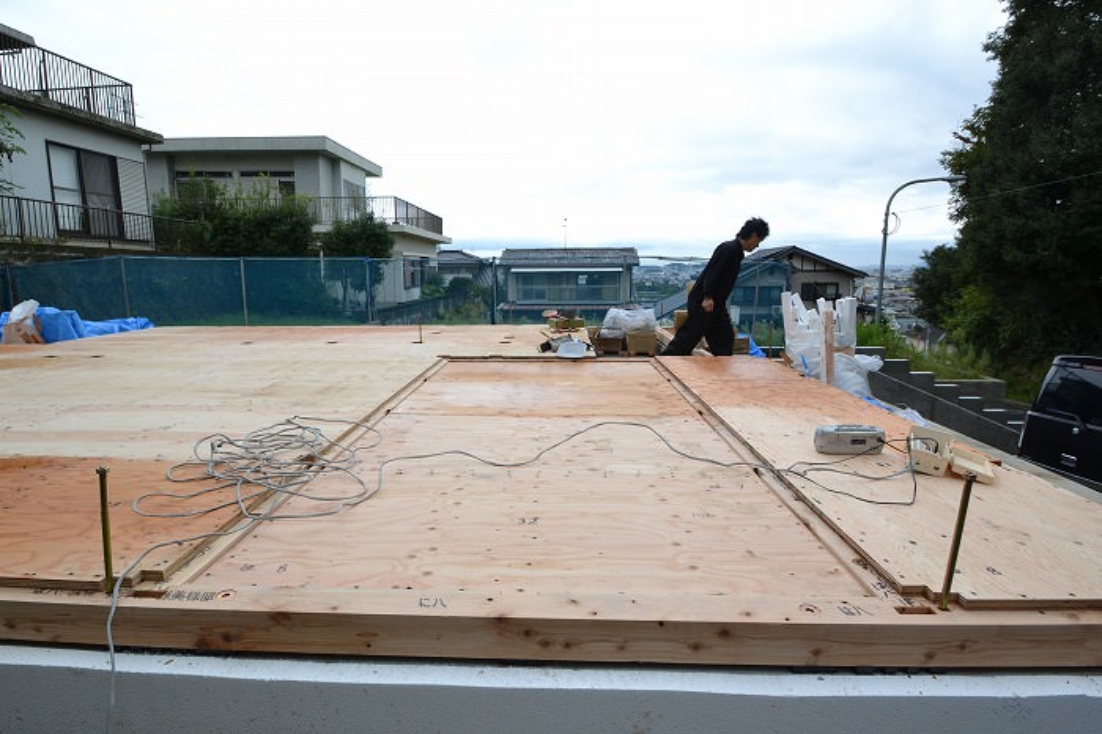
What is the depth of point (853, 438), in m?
2.438
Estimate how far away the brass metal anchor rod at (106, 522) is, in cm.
145.9
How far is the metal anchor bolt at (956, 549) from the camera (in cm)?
139.3
